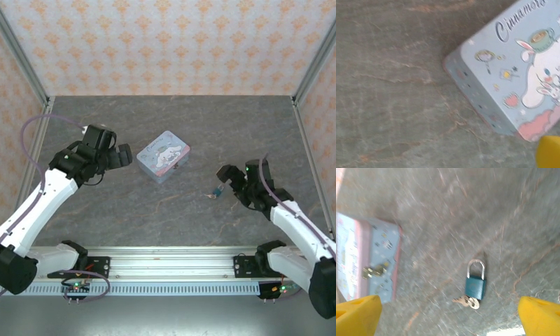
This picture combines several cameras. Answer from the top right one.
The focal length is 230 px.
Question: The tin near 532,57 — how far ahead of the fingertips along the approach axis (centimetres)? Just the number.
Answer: 16.6

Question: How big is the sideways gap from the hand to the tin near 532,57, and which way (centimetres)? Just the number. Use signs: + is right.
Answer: 12.4

